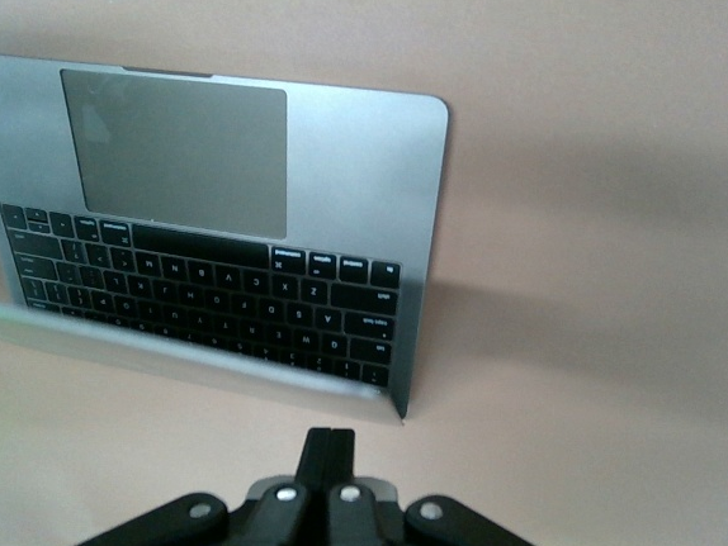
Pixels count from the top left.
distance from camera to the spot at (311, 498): 0.120 metres.
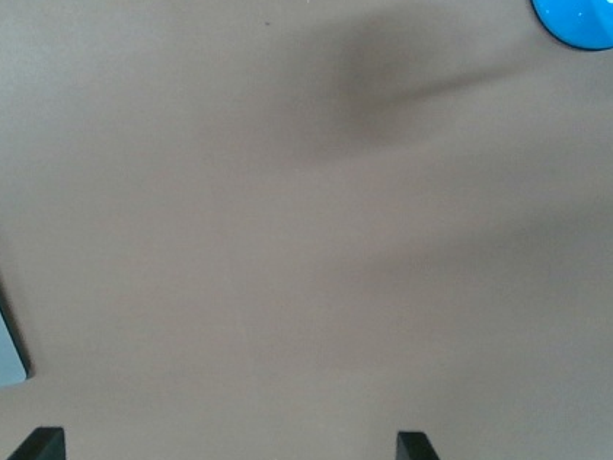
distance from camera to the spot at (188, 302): 0.577 metres.
